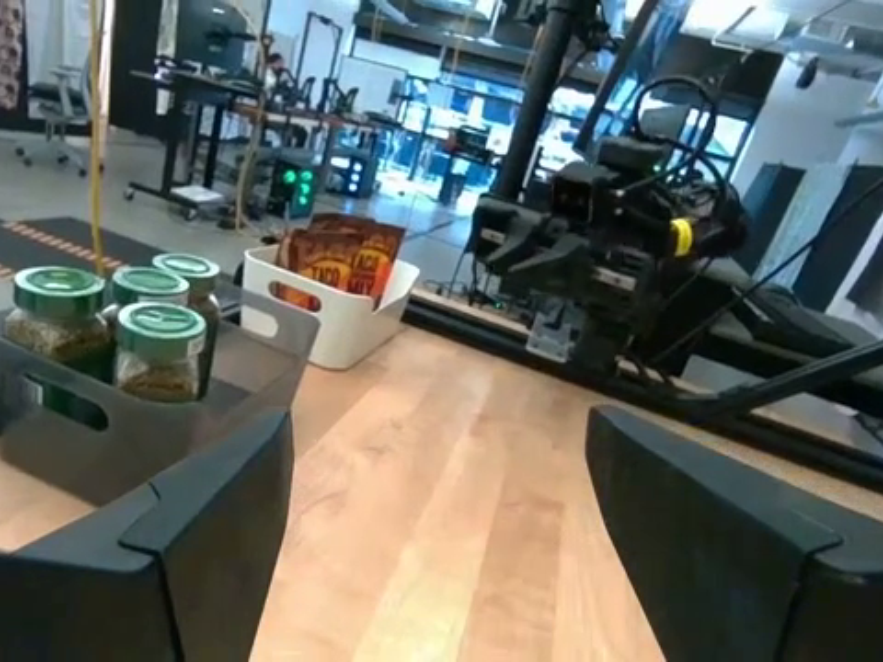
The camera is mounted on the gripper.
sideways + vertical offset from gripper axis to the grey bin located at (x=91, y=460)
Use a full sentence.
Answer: Move the gripper 6.6 inches to the left and 4.6 inches down.
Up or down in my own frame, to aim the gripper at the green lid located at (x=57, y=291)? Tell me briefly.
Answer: It's down.
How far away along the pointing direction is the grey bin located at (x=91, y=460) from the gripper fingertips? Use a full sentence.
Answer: Moving straight along its axis, the tool tip reaches the level of the grey bin after 7.1 inches.
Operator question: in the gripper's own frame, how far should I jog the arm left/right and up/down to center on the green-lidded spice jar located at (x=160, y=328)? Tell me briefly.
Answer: You'd move 4.8 inches to the left and 1.7 inches down.
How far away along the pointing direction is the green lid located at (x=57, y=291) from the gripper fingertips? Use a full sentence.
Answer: Moving straight along its axis, the tool tip reaches the level of the green lid located at (x=57, y=291) after 8.0 inches.
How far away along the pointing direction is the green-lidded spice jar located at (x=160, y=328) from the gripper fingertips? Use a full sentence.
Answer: Moving straight along its axis, the tool tip reaches the level of the green-lidded spice jar located at (x=160, y=328) after 7.5 inches.
